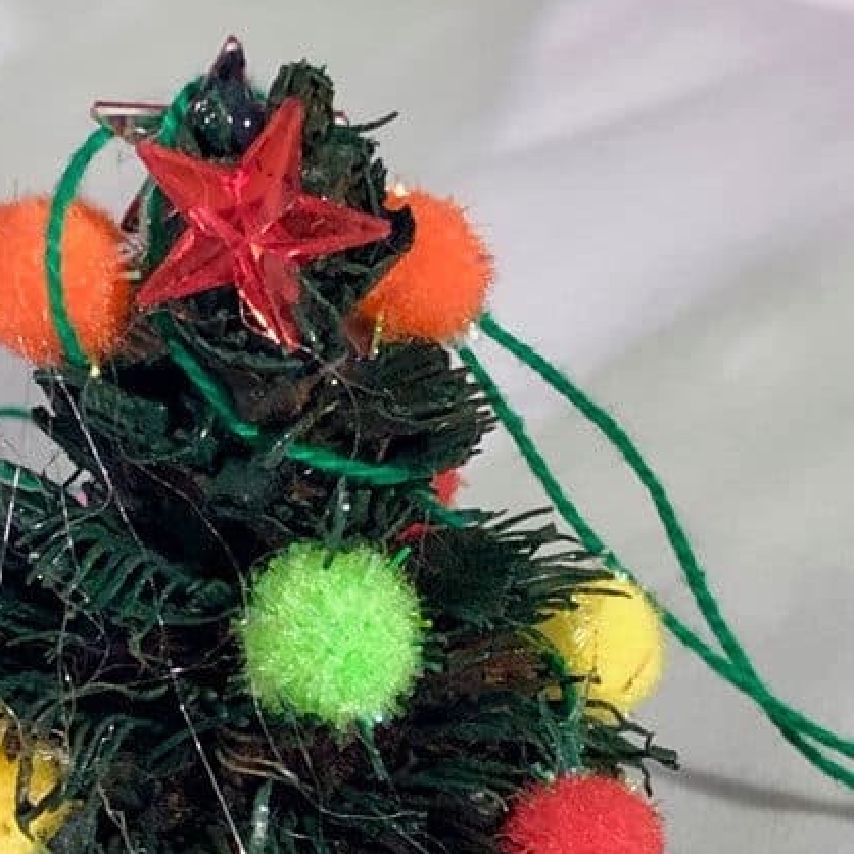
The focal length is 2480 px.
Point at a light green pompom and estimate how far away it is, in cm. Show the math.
Pixel: (331, 634)
Opposite edges: (260, 571), (401, 697)
Size in pixels = √((401 - 260)² + (697 - 571)²) = 189 px
Real size ≈ 1.1 cm
Depth = focal length × real size / size in pixels = 2480 × 1.1 / 189 = 14.4 cm
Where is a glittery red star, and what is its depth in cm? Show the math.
Pixel: (250, 225)
Opposite edges: (182, 231), (389, 225)
Size in pixels = √((389 - 182)² + (231 - 225)²) = 207 px
Real size ≈ 1.1 cm
Depth = focal length × real size / size in pixels = 2480 × 1.1 / 207 = 13.2 cm
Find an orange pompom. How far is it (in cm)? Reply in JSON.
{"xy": [25, 278], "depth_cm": 14.0}
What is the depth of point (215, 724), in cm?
14.3
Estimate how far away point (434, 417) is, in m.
0.140
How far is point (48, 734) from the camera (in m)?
0.144
